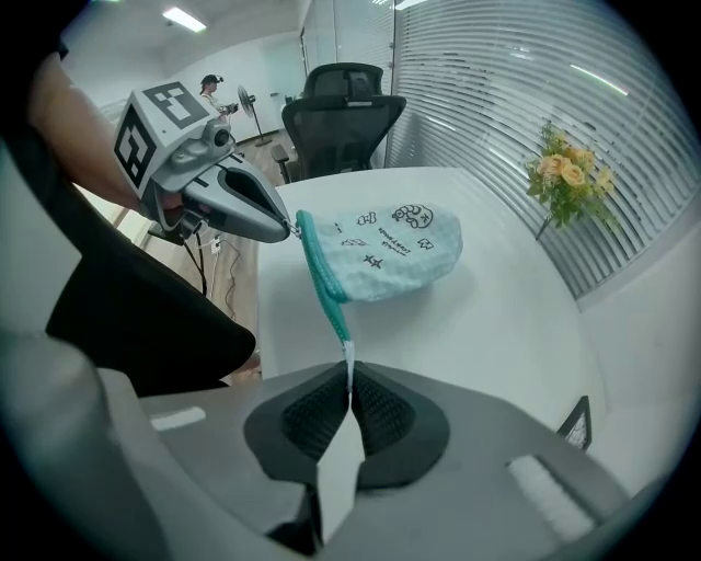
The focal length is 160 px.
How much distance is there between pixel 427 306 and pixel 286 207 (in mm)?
325

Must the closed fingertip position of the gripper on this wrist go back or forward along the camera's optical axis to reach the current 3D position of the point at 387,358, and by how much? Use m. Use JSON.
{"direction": "forward", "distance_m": 0.075}

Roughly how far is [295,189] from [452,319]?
414 mm

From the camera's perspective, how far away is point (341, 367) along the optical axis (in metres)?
0.101

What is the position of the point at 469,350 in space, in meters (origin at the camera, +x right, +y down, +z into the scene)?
(0.155, 0.092, 0.184)

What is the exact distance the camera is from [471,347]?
185 mm

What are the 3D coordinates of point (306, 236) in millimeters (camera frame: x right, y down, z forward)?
(-44, -42, 152)

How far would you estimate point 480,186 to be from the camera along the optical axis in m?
0.392

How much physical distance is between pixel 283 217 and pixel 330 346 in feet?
0.508

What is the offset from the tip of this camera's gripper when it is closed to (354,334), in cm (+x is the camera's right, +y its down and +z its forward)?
(1.0, 1.3, 9.0)

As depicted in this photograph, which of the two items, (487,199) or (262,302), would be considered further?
(487,199)

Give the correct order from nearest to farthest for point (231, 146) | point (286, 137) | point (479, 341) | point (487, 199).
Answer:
point (231, 146) → point (479, 341) → point (487, 199) → point (286, 137)

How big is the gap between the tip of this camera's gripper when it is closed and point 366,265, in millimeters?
80

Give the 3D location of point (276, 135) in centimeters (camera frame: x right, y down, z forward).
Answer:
(-160.9, -310.1, 270.5)

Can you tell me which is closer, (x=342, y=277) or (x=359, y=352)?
(x=342, y=277)

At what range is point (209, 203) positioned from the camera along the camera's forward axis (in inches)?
4.22

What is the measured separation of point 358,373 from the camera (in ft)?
0.314

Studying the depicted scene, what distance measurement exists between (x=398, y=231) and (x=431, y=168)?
0.421m

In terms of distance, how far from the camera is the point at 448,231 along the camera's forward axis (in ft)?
0.570

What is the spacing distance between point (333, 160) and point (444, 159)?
51.7 centimetres

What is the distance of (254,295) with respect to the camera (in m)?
1.042

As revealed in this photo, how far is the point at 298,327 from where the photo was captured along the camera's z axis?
0.660ft

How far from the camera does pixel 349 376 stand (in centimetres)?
9.8

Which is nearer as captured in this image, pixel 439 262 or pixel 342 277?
pixel 342 277

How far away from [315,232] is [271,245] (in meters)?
0.154

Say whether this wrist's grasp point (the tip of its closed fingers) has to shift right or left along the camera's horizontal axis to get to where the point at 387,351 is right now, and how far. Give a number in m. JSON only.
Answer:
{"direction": "right", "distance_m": 0.049}

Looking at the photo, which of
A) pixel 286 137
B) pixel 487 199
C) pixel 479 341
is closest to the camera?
pixel 479 341
